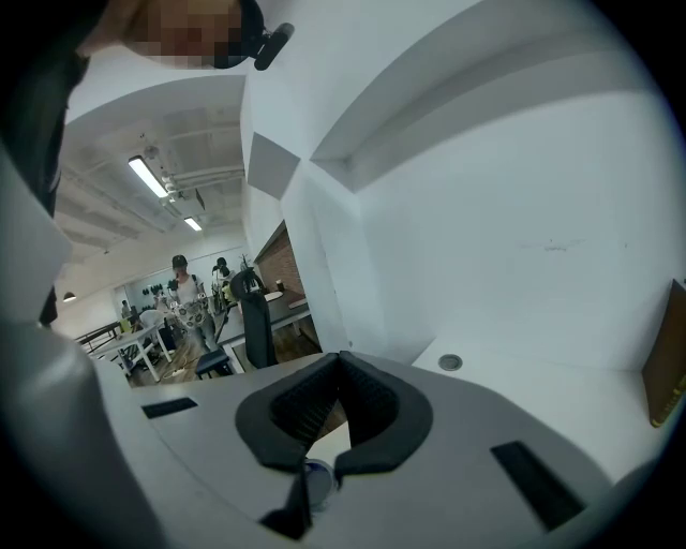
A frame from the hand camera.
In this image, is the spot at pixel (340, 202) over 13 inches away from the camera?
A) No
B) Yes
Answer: B) Yes
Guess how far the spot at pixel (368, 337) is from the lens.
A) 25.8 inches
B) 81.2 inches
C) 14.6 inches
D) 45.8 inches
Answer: A) 25.8 inches
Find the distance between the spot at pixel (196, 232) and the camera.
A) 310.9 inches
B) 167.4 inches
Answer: B) 167.4 inches
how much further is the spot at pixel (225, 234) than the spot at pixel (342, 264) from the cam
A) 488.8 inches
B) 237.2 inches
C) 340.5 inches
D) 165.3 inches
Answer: D) 165.3 inches
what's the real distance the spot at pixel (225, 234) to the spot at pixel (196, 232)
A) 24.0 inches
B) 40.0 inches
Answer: B) 40.0 inches
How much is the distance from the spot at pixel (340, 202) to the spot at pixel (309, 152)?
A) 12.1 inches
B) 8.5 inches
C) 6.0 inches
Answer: B) 8.5 inches
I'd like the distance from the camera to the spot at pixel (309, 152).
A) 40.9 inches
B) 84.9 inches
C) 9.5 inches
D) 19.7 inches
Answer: D) 19.7 inches
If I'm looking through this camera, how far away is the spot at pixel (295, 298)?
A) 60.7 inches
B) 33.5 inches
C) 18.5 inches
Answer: A) 60.7 inches
